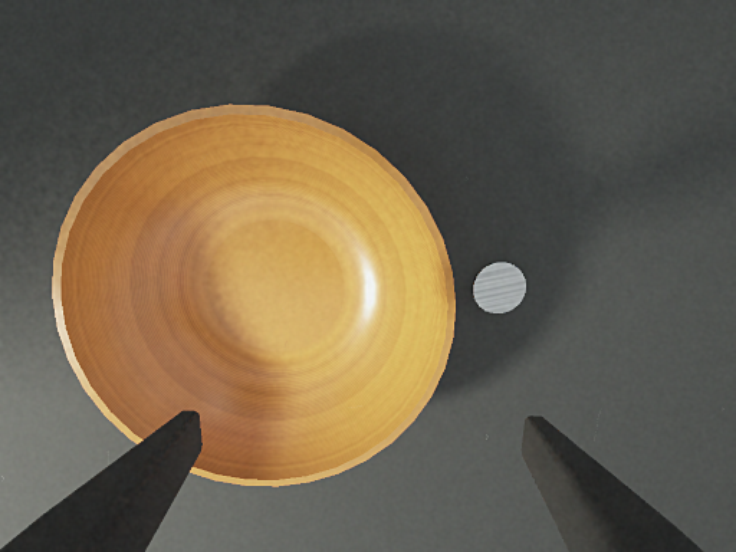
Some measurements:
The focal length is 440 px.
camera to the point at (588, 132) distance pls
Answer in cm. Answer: 18.7 centimeters
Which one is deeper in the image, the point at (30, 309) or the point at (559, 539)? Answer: The point at (559, 539)
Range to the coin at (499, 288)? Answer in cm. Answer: 20.2 centimeters
